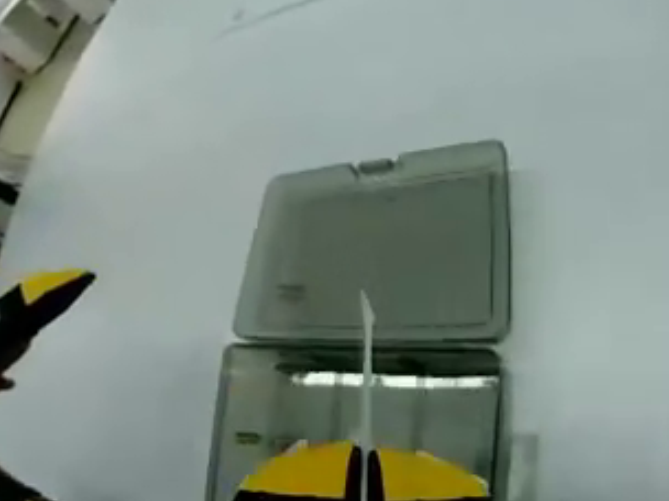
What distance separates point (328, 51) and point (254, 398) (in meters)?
0.31

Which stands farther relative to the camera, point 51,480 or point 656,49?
point 51,480

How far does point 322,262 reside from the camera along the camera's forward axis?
286 mm

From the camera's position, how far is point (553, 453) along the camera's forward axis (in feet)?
0.67

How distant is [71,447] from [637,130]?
554 mm

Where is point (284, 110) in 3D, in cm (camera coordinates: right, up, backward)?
(-4.5, 12.4, -40.1)

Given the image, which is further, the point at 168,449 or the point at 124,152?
the point at 124,152

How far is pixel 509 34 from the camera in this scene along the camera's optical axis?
0.31m

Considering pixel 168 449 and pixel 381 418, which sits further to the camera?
pixel 168 449

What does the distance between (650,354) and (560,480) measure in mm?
80

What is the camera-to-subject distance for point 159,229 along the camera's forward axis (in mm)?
427

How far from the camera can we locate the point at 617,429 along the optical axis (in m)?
0.19

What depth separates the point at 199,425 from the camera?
0.32 m

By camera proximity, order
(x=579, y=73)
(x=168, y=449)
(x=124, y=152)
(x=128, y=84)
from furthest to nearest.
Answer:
(x=128, y=84) > (x=124, y=152) > (x=168, y=449) > (x=579, y=73)

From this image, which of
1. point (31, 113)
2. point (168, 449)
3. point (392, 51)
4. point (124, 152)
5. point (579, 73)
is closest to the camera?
point (579, 73)

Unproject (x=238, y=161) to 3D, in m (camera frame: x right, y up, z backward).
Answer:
(-0.086, 0.079, -0.404)

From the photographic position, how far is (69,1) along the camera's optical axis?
9.689 ft

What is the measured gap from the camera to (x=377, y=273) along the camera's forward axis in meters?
0.26

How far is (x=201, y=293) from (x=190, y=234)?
6.3cm

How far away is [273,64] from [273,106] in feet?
0.20

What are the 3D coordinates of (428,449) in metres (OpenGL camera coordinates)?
(0.050, -0.110, -0.237)

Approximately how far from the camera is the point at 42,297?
237mm
